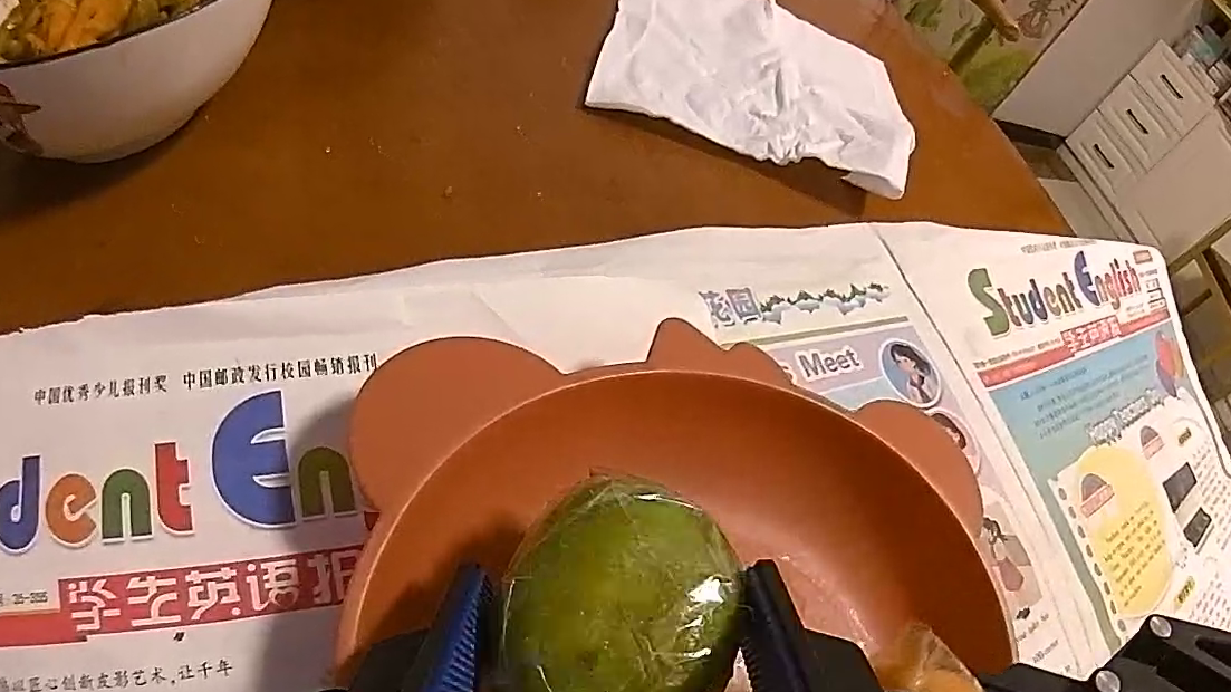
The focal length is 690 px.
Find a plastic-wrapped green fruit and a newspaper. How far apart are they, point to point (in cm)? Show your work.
Plastic-wrapped green fruit: at (627, 583), depth ≈ 10.6 cm
Newspaper: at (32, 548), depth ≈ 10.6 cm
Gap across the image ≈ 12.5 cm
Depth gap = 10.6 - 10.6 = 0.0 cm
Distance = √(gap across the image² + depth gap²) = √(12.5² + 0.0²) = 12.5 cm
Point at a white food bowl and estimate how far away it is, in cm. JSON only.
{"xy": [107, 99], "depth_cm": 12.4}
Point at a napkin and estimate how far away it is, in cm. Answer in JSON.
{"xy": [727, 64], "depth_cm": 28.1}
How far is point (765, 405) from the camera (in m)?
0.16
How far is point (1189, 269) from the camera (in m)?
1.99
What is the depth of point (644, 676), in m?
0.10
